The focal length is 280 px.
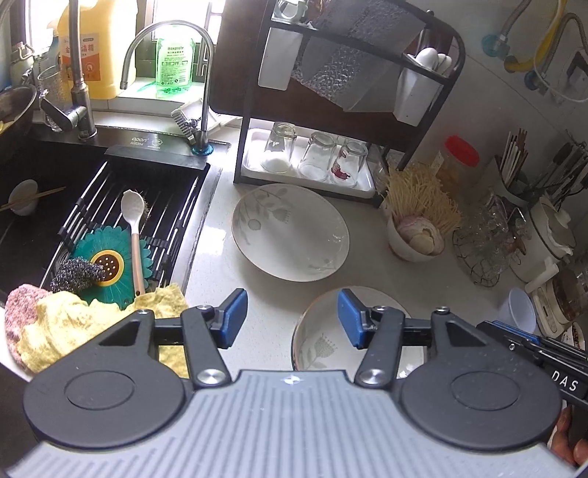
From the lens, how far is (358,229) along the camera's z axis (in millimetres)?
492

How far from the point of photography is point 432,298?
1.440ft

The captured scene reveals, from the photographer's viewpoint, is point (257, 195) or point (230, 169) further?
point (230, 169)

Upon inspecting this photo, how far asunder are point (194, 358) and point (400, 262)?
463 millimetres

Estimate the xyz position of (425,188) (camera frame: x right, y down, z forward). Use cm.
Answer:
(22.7, -7.2, 43.2)

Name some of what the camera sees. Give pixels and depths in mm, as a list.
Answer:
- counter [386, 272]: 449 mm
- sink [74, 206]: 372 mm
- rack [354, 42]: 294 mm

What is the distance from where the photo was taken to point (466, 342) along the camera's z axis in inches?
2.90

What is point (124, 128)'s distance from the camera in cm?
50.8

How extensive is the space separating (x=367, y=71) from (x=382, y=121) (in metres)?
0.137

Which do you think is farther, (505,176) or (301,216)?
(505,176)

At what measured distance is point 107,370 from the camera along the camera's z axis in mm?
51

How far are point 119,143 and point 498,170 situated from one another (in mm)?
884

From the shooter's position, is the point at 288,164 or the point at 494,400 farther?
the point at 288,164

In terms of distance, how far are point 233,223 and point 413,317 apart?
0.323 meters

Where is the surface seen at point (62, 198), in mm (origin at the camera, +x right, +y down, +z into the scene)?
(-591, -81, 514)

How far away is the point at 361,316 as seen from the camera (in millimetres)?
104

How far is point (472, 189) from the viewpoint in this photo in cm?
57.7

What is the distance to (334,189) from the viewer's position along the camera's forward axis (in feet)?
1.685
